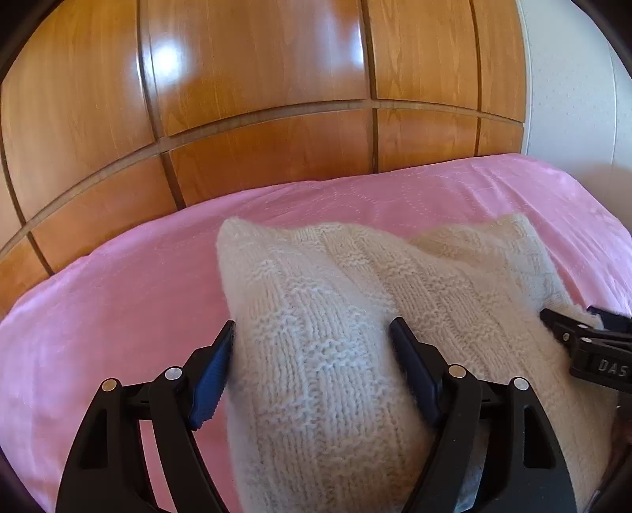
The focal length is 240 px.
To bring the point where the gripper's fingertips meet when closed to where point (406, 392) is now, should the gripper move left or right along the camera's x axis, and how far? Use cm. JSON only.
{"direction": "right", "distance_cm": 3.6}

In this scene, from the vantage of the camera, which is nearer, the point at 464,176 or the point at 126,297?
the point at 126,297

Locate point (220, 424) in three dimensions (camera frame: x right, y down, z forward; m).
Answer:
(-0.060, 0.104, 0.123)

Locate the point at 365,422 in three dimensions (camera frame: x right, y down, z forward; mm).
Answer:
(18, 56, 71)

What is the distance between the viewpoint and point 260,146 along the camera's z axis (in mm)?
369

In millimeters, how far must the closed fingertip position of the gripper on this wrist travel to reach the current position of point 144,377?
151

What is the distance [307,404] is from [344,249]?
0.110 metres

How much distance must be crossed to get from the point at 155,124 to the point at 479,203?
505mm

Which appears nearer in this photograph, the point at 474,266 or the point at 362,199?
the point at 474,266

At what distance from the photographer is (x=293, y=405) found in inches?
2.95

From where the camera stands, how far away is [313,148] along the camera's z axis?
0.402m

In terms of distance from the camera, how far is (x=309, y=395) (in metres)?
0.077

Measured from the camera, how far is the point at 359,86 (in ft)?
1.160

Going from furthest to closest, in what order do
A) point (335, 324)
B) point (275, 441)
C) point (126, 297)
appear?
point (126, 297)
point (335, 324)
point (275, 441)

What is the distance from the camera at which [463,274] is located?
0.497 ft

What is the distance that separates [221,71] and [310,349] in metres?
0.397

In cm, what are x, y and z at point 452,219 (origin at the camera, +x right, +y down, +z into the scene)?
(16.8, -5.1, 26.1)

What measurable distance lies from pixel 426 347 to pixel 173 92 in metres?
0.430

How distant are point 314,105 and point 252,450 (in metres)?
0.443

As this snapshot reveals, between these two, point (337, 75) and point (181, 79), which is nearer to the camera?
point (181, 79)

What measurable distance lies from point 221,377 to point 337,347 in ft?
0.159

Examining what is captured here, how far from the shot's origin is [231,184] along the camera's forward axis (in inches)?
15.30

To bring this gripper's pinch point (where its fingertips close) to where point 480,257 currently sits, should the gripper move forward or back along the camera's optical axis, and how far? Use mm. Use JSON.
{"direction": "forward", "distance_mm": 36}

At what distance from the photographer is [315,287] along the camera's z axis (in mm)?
117

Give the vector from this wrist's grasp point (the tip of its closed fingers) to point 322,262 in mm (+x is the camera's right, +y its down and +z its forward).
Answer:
(6, -34, 18)

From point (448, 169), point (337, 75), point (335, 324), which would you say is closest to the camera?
point (335, 324)

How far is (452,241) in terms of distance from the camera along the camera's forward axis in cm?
18.5
